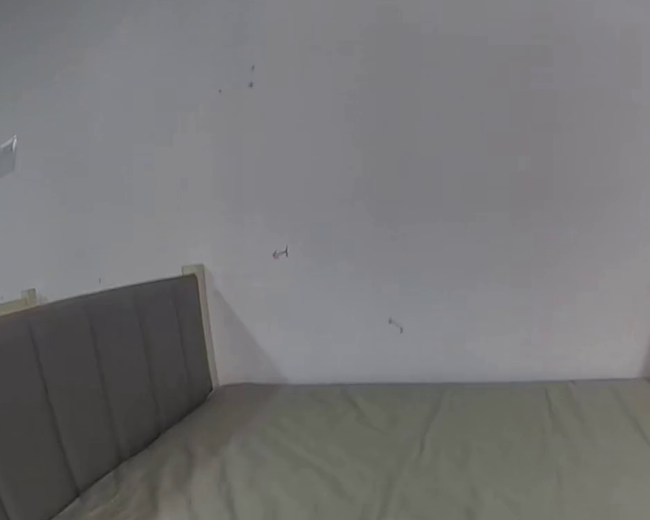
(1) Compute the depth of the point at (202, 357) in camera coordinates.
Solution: 112.6 centimetres
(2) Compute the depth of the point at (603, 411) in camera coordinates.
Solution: 71.2 centimetres
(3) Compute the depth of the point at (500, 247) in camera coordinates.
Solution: 103.5 centimetres
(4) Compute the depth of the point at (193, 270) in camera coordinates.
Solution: 120.6 centimetres
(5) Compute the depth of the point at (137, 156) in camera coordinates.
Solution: 127.5 centimetres
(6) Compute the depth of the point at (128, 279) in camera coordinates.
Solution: 129.5 centimetres
